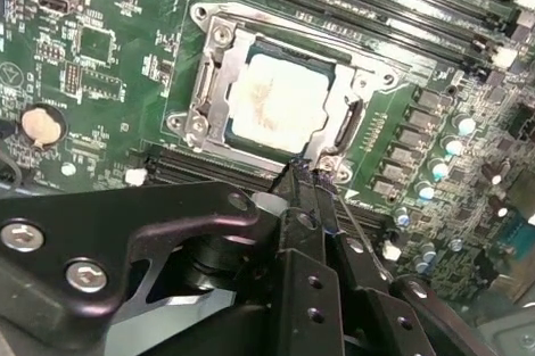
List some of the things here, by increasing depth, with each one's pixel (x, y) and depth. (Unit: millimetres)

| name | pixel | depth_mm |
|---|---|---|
| cylindrical capacitor | [464, 124] | 221 |
| cylindrical capacitor | [453, 146] | 227 |
| cylindrical capacitor | [438, 170] | 234 |
| cylindrical capacitor | [492, 173] | 234 |
| cylindrical capacitor | [425, 190] | 242 |
| cylindrical capacitor | [498, 206] | 245 |
| cylindrical capacitor | [401, 215] | 251 |
| cylindrical capacitor | [428, 251] | 267 |

